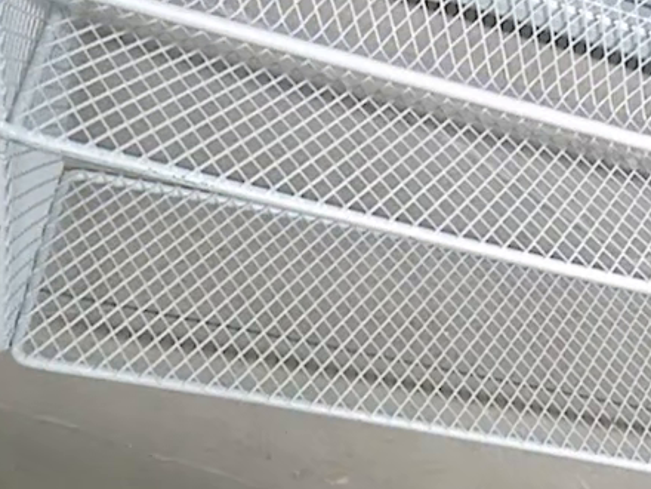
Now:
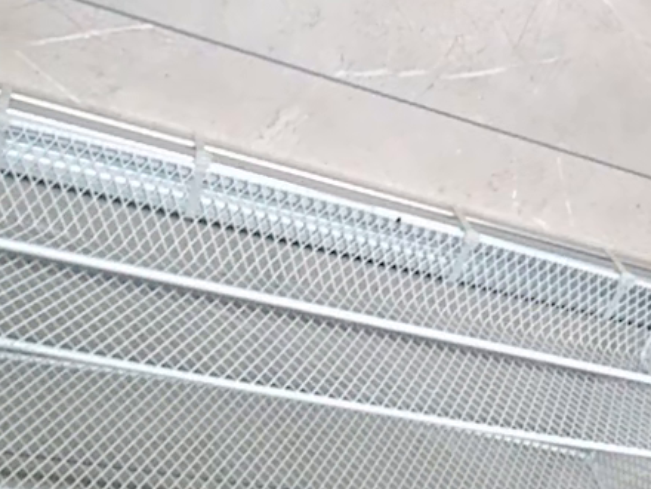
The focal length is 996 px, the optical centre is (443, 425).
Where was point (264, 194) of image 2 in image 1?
out of view
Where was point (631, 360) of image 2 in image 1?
out of view
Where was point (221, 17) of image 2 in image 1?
out of view
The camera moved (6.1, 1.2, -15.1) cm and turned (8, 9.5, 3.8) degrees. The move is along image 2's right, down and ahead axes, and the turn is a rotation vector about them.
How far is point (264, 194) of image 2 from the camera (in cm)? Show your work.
Same point in image 1: out of view, so can't triangulate
Depth by eye ≈ 53.0 cm
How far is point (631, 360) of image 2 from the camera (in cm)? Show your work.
Same point in image 1: out of view, so can't triangulate
Depth by eye ≈ 63.8 cm
